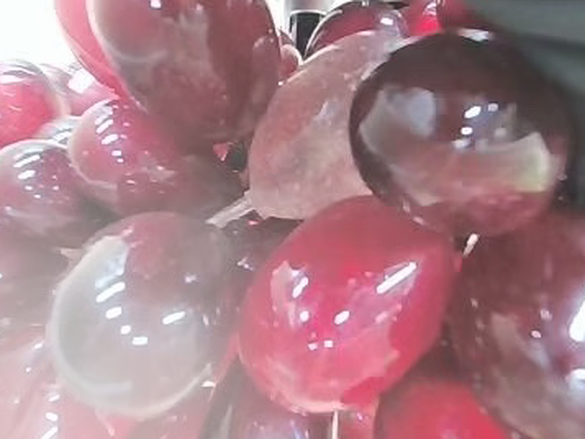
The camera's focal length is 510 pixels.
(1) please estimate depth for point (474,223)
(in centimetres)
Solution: 6.1 cm
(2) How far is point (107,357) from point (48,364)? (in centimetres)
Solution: 2.8 cm
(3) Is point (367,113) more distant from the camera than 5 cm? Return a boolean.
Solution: True
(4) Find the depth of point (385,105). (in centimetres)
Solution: 6.0 cm
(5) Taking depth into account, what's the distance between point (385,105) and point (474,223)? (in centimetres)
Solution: 1.7 cm
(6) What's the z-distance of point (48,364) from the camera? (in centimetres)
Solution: 8.5 cm
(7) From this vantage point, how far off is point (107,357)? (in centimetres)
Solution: 6.5 cm
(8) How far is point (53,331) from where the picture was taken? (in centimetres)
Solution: 6.9 cm
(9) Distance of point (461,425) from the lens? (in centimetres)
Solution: 6.6 cm
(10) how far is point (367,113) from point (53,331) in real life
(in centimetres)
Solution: 5.1 cm
